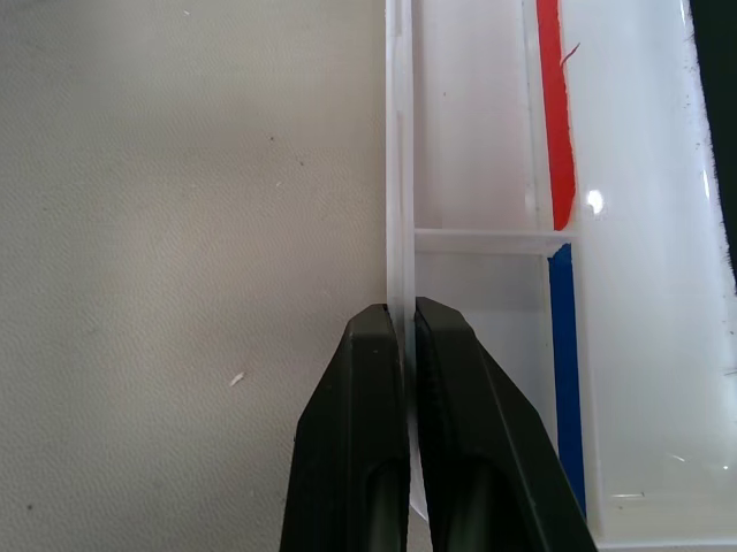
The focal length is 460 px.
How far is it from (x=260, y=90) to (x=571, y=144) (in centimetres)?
8.2

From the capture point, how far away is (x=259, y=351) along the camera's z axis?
10.4cm

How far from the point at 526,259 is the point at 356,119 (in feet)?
0.183

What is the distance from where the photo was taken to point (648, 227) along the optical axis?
4.51 inches

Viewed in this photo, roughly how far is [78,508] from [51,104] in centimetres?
9.6

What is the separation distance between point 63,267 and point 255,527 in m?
0.073

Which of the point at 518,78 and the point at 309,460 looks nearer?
the point at 309,460

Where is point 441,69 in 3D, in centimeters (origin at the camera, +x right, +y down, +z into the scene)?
(2.2, -5.5, 12.1)

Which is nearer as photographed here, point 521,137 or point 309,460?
point 309,460

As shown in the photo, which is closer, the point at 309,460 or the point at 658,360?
the point at 309,460

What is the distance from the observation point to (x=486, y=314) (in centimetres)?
10.7

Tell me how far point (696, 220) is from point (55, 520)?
165 millimetres

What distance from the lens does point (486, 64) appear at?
123 millimetres

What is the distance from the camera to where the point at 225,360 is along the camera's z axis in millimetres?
104

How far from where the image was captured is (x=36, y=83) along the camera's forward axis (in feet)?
0.373

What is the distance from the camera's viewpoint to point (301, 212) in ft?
0.365

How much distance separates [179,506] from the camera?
0.097 metres

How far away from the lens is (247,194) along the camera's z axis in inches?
4.39

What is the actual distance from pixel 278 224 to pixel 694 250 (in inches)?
4.14

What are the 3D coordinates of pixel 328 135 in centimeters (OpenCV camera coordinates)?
(-0.8, -3.6, 11.6)

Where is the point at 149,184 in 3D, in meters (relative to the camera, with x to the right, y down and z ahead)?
(-0.052, -0.023, 0.111)
